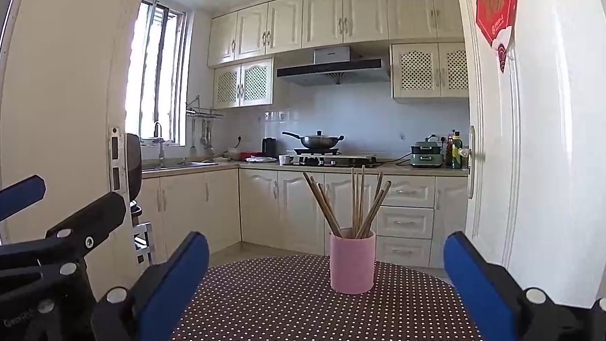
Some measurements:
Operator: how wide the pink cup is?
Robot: 0.08 metres
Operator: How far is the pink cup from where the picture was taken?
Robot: 0.48 metres
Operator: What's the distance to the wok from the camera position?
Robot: 2.42 metres
